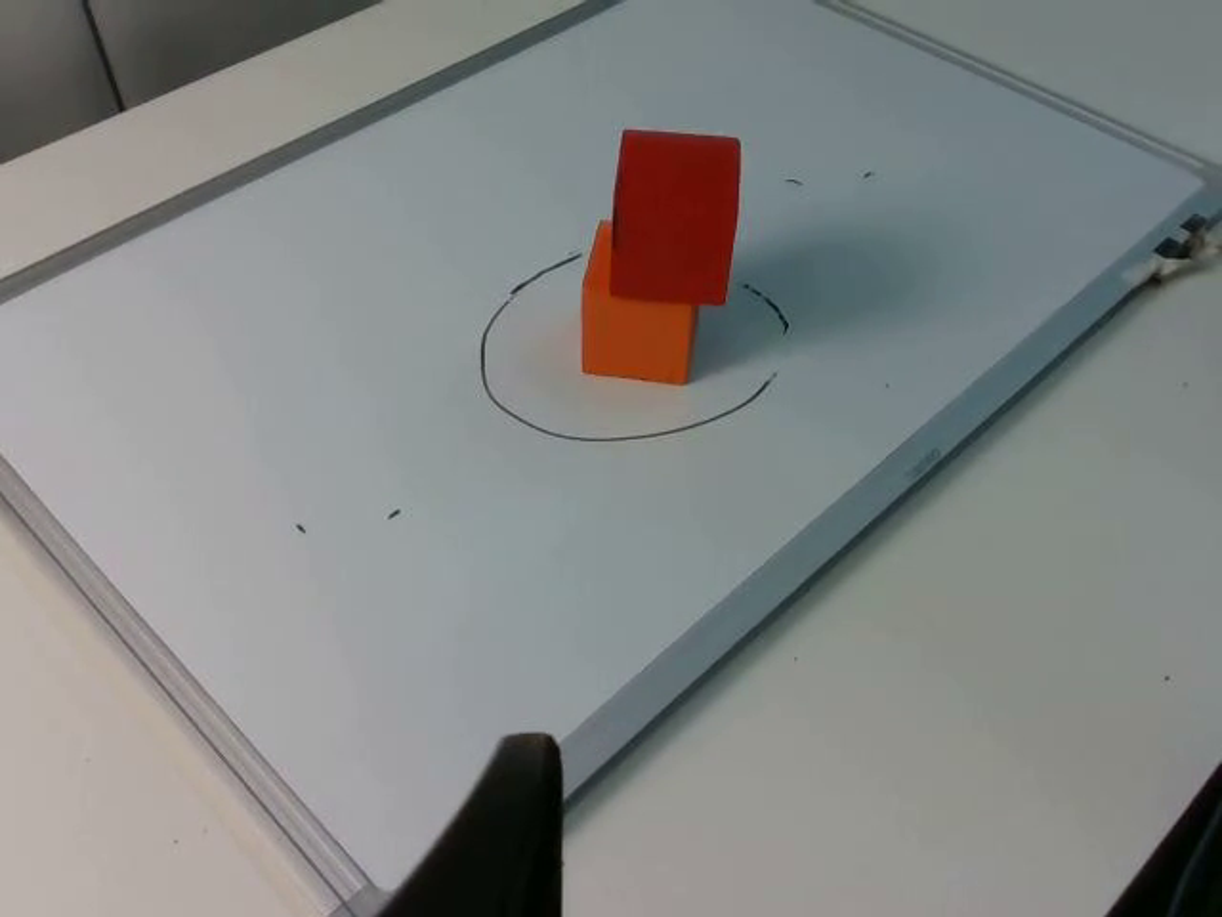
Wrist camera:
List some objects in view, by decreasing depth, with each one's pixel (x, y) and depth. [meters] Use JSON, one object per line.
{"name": "whiteboard", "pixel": [329, 426], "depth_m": 0.516}
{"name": "orange block", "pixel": [623, 337], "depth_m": 0.515}
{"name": "red block", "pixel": [676, 195], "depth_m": 0.467}

